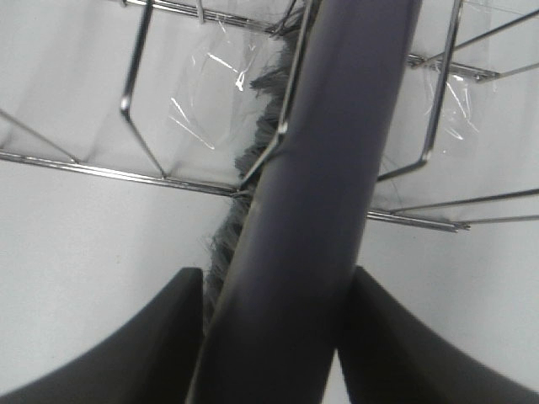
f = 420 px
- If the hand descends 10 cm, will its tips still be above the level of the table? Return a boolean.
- false
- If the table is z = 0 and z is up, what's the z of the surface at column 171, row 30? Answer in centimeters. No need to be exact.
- ~0 cm
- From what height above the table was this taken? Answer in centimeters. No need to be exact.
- ~20 cm
